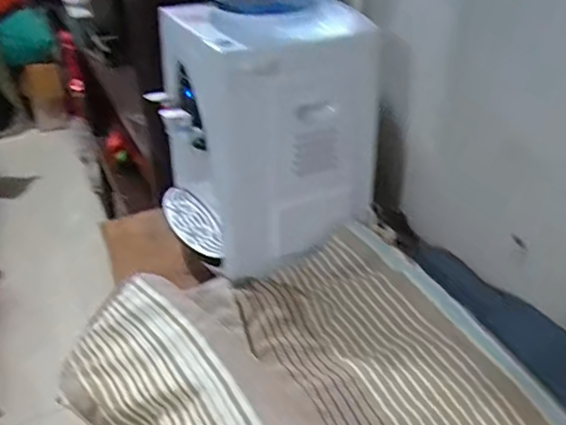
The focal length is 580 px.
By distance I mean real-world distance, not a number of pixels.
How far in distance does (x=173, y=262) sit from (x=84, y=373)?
498 mm

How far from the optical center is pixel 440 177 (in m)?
1.080

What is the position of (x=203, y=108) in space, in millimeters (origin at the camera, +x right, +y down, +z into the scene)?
(-121, -158, 888)

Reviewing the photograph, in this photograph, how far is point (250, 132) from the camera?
872mm

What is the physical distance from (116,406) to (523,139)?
2.517 feet

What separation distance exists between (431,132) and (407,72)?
0.119m

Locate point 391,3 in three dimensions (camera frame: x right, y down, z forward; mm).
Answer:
(198, -381, 1051)

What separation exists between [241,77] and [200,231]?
0.343 metres

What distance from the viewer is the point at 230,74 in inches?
32.26

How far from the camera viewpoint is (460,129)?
3.415 feet

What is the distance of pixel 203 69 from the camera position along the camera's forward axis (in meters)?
0.845

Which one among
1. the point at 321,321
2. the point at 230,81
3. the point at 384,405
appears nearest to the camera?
the point at 384,405

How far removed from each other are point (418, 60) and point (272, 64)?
1.110 feet

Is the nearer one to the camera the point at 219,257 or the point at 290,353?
the point at 290,353

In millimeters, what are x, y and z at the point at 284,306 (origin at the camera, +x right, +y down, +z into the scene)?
(2, 152, 941)

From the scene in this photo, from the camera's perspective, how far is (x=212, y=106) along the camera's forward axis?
86.8 centimetres

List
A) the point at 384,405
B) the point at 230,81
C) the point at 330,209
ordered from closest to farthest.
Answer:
the point at 384,405
the point at 230,81
the point at 330,209

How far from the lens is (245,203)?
0.948 meters

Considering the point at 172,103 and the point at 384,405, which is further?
the point at 172,103

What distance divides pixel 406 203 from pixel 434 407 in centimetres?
47.5

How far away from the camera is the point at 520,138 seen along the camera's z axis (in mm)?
994

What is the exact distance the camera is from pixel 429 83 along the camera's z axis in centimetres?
104.1

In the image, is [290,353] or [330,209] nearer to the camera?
[290,353]
